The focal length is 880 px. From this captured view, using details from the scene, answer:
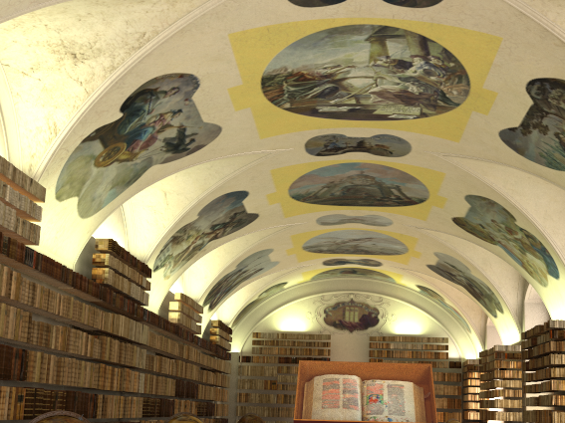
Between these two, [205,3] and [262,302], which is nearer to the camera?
[205,3]

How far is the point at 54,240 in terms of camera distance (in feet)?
52.5

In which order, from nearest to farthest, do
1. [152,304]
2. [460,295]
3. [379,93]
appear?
1. [379,93]
2. [152,304]
3. [460,295]

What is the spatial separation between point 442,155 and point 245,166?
4.53 m

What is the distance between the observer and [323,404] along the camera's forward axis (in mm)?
7767

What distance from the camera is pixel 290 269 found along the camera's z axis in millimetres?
35547

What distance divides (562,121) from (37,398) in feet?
32.4

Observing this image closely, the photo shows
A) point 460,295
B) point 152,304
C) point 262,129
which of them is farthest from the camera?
point 460,295

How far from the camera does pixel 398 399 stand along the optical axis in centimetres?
779

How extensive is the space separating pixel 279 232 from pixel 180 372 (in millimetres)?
5515

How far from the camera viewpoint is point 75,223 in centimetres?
1660

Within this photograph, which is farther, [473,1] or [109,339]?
[109,339]

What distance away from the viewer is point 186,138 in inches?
684

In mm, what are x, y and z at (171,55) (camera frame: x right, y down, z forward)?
(-1709, -2421, 13834)

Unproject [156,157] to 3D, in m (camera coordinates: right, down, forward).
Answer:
(-2.45, -1.05, 17.42)

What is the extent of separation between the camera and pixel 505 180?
2019cm

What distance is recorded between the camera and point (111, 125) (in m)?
15.0

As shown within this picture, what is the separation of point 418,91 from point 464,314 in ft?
70.5

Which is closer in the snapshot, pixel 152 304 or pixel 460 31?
pixel 460 31

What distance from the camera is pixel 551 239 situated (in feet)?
68.8

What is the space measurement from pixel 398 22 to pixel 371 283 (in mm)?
26158

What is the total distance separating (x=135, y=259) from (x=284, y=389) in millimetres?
18974

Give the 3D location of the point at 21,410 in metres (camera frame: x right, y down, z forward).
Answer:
(-3.86, 2.95, 13.16)
